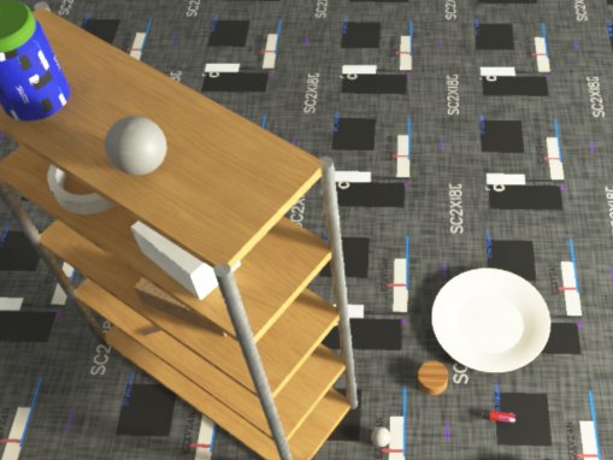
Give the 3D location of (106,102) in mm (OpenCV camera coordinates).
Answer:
(-209, -134, 849)

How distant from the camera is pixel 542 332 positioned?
1.286m

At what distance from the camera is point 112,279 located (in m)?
1.078

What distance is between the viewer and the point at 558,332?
4.273ft

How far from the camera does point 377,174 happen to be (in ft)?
5.056

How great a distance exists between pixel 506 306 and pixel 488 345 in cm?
8.4

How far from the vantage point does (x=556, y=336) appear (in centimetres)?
129.9

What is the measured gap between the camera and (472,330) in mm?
1317

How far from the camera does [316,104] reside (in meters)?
1.667

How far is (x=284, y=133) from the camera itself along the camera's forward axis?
1.626 m

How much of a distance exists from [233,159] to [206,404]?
61.2 cm

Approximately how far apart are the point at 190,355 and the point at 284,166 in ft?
1.593

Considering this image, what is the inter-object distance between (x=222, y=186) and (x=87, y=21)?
1.274 meters

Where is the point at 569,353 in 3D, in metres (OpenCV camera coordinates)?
(0.442, 0.208, 1.279)

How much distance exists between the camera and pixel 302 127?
163.2cm

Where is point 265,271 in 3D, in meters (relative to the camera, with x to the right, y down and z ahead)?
(-0.045, 0.047, 0.885)
